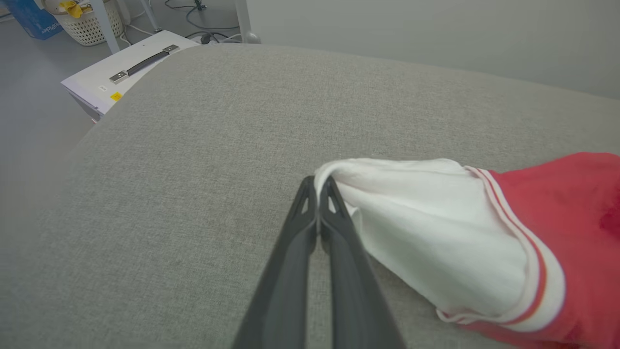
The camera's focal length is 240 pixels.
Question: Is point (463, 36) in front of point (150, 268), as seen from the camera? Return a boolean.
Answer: false

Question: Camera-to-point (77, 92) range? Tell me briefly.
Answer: 0.493 metres or so.

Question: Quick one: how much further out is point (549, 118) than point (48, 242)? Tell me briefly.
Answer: Roughly 0.086 metres.

